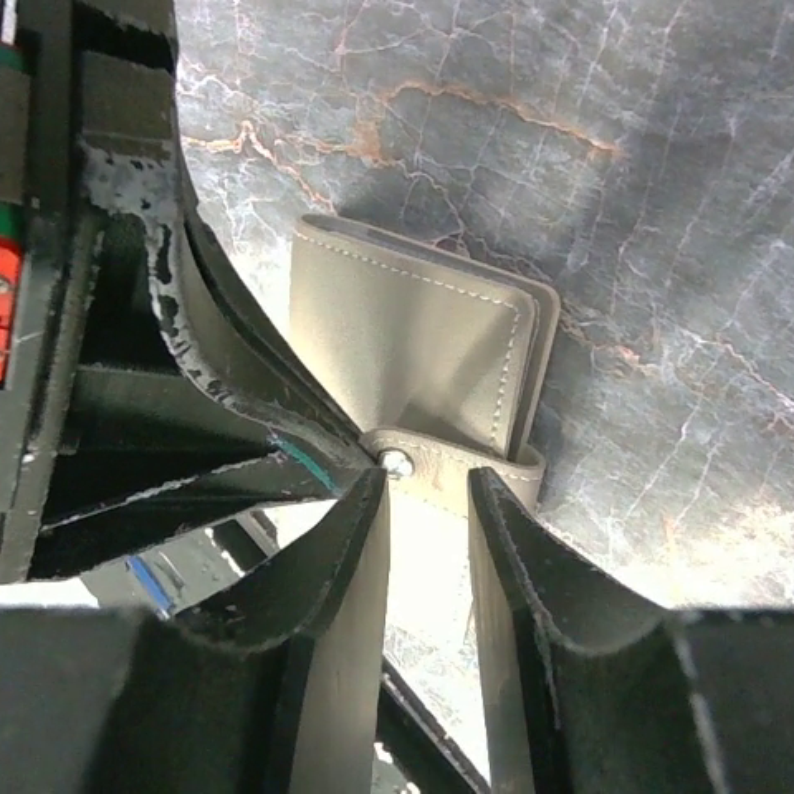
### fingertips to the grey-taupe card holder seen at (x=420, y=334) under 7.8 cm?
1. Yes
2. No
1

